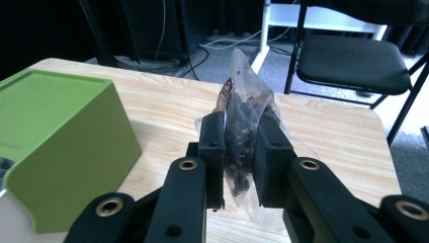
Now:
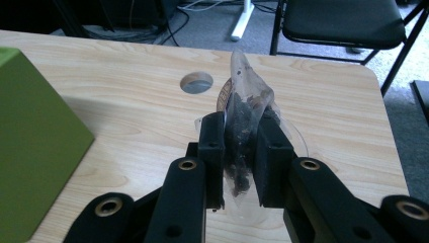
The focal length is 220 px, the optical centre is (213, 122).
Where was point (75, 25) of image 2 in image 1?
[108, 55]
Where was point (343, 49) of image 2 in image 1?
[353, 92]
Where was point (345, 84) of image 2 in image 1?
[353, 123]
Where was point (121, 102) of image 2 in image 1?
[163, 125]
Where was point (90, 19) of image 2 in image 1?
[121, 51]
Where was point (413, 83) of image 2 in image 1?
[424, 128]
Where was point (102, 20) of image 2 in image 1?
[132, 52]
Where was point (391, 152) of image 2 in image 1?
[393, 182]
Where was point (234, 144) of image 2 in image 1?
moved
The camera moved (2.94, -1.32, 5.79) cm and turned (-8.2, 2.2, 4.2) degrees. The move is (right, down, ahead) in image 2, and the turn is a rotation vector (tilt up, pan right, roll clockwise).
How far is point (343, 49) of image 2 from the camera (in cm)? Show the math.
Same point in image 1: (353, 92)
Lens distortion: small
Without the rotation = (353, 92) rotated by (8.2, -2.2, -4.2) degrees = (342, 50)
Shift in x = 342 − 343 = -1 px, too small to triangulate
Depth ≈ 128.5 cm
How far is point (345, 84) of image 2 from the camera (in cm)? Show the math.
Same point in image 1: (353, 123)
Lens distortion: small
Without the rotation = (353, 123) rotated by (8.2, -2.2, -4.2) degrees = (342, 82)
Shift in x = 342 − 345 = -3 px, too small to triangulate
Depth ≈ 30.3 cm
